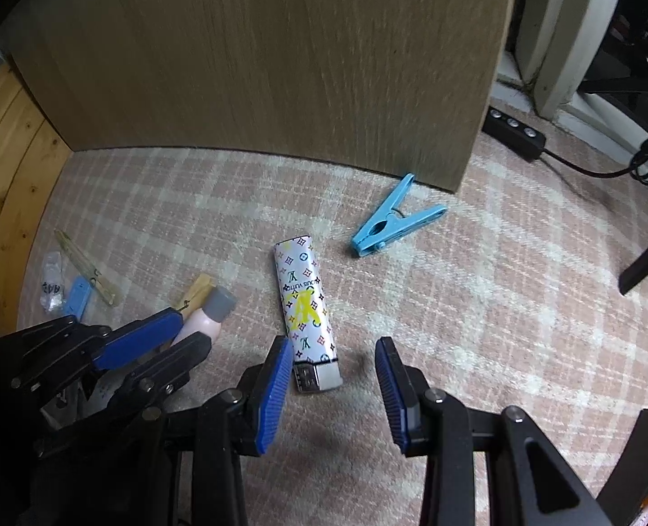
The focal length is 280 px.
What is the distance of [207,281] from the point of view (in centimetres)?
16.1

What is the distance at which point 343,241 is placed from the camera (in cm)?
15.2

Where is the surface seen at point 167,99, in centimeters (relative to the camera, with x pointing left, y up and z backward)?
(10.6, 11.1, -14.1)

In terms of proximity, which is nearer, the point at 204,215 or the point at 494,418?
the point at 494,418

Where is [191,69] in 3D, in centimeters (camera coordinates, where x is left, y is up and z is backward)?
(7.5, 11.0, -11.5)

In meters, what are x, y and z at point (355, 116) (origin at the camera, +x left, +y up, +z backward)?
(-0.015, 0.071, -0.121)

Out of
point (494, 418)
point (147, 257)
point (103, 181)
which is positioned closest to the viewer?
point (494, 418)

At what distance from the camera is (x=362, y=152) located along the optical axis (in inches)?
5.57

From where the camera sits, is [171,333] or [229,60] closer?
[229,60]

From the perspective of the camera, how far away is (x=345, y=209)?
0.157 metres

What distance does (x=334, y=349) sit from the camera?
0.134 meters

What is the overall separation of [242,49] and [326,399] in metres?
0.181

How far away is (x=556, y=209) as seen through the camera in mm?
130

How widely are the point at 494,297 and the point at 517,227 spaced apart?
0.152ft

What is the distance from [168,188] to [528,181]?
0.265m

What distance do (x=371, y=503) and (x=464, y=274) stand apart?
13.9 centimetres

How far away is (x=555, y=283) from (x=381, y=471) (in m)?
0.145

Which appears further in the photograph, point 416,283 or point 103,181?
point 103,181

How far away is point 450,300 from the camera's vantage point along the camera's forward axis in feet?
0.434

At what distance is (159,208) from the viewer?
0.191m

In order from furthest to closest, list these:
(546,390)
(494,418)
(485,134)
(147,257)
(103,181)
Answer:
(103,181) > (147,257) > (485,134) > (546,390) > (494,418)

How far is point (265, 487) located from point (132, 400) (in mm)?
98

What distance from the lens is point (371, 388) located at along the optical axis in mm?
128
